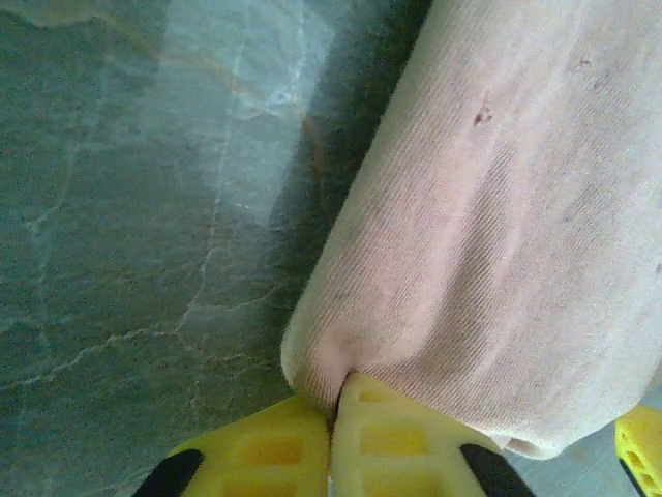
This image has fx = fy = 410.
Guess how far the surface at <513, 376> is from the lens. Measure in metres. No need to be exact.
The camera is 0.11 m from the surface at <513, 376>.
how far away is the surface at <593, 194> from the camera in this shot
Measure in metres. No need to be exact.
Close to 0.10 m.
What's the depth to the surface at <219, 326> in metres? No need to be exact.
Close to 0.07 m.
